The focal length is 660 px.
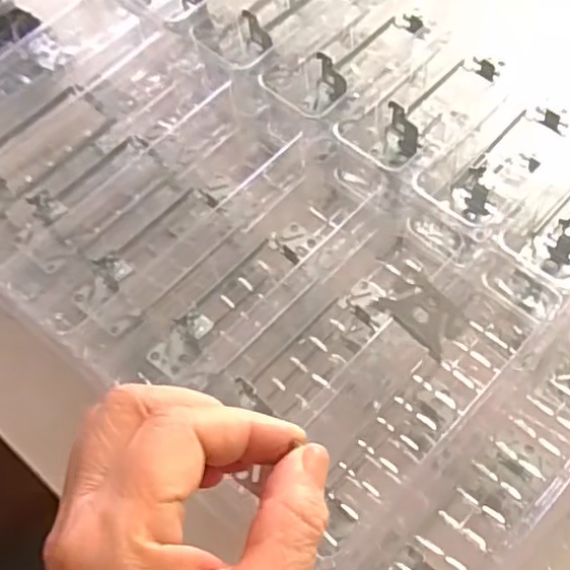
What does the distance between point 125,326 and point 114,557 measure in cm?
17.4

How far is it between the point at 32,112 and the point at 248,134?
0.121 m

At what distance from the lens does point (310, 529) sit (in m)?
0.207

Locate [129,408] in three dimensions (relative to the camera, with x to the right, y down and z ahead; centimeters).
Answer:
(-5.0, 4.2, 22.2)

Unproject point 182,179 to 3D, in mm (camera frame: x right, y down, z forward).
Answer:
(-53, -51, 390)

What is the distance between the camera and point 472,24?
43.2cm

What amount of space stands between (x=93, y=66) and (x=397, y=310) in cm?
26.8

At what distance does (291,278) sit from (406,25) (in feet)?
0.600

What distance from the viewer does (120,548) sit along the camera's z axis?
18.2cm

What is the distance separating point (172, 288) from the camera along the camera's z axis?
1.149 feet

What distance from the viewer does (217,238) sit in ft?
1.204

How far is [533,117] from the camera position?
0.387m

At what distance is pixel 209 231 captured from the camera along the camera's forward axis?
369mm

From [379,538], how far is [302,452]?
10.0cm

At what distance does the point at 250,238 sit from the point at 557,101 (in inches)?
7.48

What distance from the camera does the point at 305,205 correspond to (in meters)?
0.375

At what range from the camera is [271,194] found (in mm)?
379

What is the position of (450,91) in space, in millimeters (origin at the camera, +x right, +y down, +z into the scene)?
(96, -104, 402)
